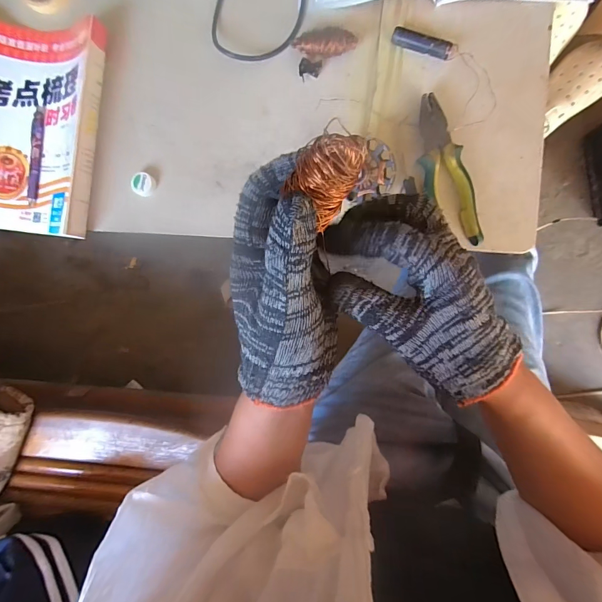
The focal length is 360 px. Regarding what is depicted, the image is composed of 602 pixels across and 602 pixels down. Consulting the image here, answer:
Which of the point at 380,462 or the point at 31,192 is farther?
the point at 31,192

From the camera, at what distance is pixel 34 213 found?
52.7cm

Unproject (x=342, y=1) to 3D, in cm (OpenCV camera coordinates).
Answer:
(5.4, -39.0, 46.3)

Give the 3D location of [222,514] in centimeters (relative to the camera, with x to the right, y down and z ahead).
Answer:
(-6.6, 17.8, 29.7)

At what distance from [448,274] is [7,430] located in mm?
782

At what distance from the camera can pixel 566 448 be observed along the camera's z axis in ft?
0.80

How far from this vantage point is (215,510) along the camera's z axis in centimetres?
30.1

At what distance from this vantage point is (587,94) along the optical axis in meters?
0.68

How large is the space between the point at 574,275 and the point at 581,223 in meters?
0.12

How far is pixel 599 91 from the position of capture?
0.68m

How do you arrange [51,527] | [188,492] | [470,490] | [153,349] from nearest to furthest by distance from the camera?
[188,492], [470,490], [51,527], [153,349]

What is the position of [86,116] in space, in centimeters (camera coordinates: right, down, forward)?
(-29.3, -25.2, 48.6)

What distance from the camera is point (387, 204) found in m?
0.23

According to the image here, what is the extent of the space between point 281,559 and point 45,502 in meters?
0.71

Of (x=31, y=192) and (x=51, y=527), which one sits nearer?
(x=31, y=192)

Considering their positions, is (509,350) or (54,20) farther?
(54,20)

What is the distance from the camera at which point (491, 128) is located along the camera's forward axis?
43.8 cm

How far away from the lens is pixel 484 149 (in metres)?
0.44

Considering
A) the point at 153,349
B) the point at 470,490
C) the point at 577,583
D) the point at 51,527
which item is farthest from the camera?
the point at 153,349

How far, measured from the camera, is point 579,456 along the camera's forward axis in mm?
249

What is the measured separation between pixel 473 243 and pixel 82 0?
646mm

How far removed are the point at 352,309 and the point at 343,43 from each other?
0.40 metres

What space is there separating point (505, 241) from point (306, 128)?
0.29 m
